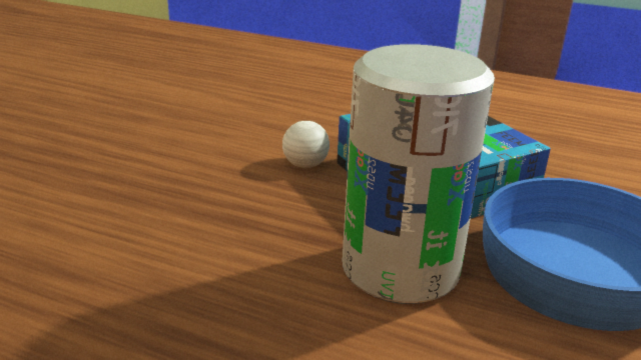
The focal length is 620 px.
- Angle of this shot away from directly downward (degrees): 61 degrees
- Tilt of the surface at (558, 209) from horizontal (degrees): 76 degrees
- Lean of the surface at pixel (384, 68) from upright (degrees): 90 degrees
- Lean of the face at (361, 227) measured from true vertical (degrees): 0 degrees
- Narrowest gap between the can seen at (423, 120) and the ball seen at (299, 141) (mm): 88 mm
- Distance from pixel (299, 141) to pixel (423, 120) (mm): 175 mm
